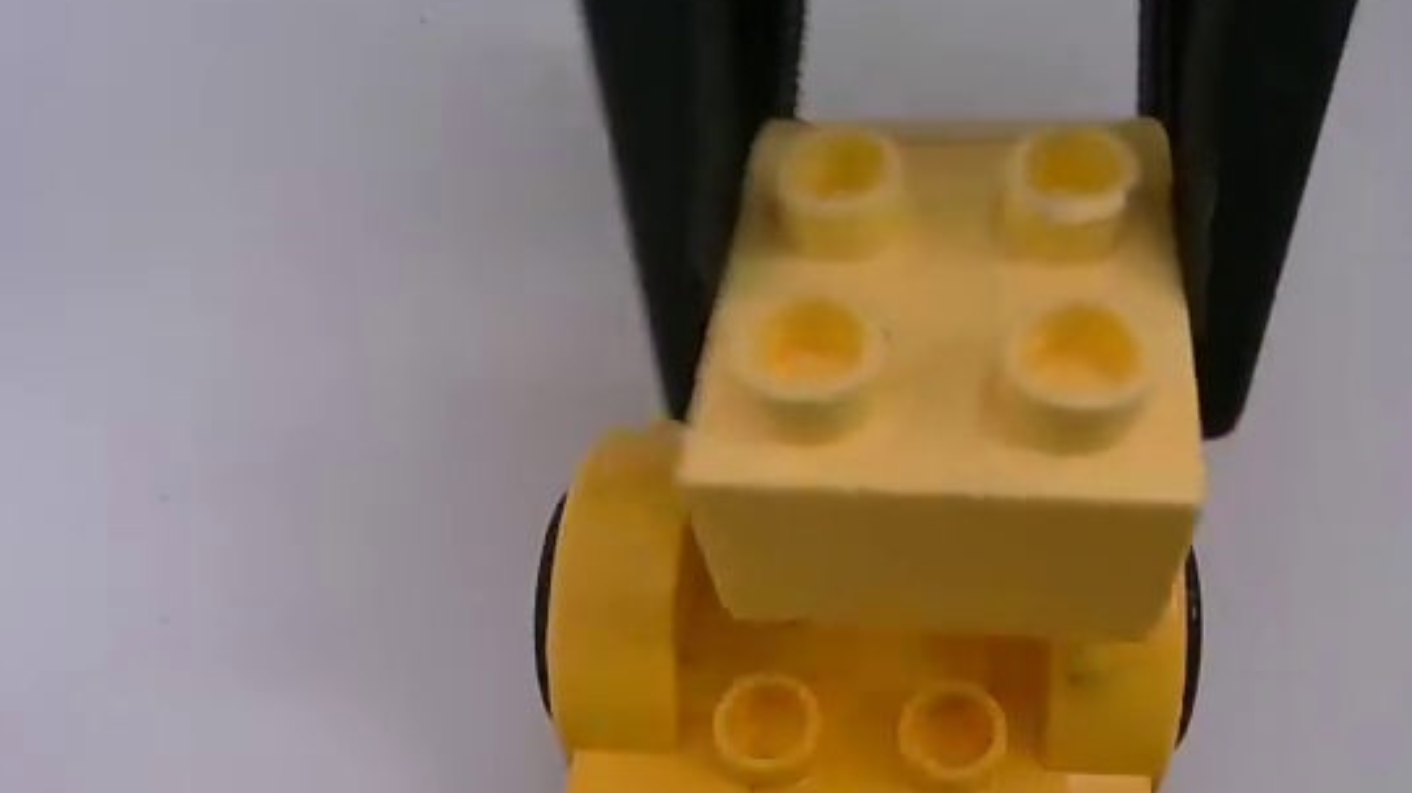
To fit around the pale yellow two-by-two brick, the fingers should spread 3.2 centimeters.
